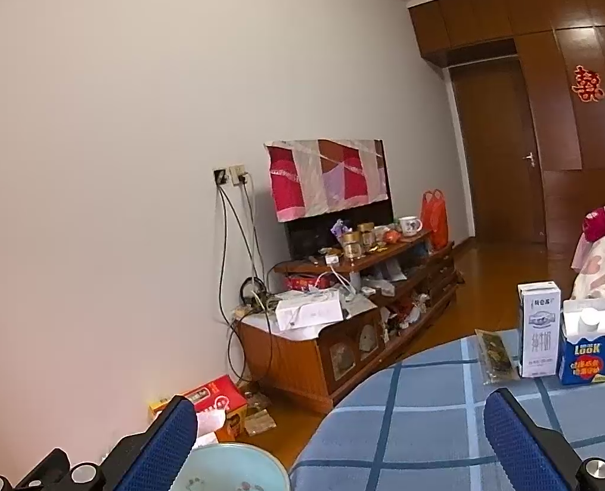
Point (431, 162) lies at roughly 10.8 ft from the camera.
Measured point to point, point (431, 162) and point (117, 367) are 10.1 ft apart.
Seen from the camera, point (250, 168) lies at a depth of 5.8 ft.
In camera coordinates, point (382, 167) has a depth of 7.3 ft.
